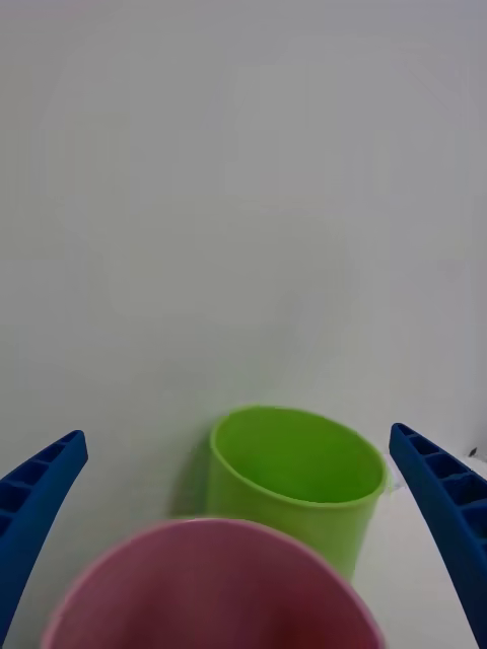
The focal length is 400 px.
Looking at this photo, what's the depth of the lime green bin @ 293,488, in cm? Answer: 44.6
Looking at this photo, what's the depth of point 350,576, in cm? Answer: 36.3
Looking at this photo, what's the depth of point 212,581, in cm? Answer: 27.0
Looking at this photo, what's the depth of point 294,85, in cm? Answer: 34.6
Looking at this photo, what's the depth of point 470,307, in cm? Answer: 64.1
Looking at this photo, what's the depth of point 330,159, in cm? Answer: 39.2
